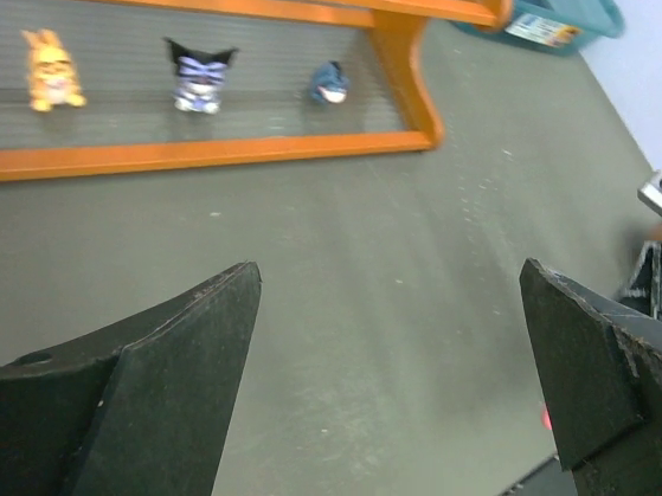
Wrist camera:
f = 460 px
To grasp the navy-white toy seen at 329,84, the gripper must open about 3.7 cm.
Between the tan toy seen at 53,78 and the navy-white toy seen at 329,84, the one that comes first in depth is the tan toy.
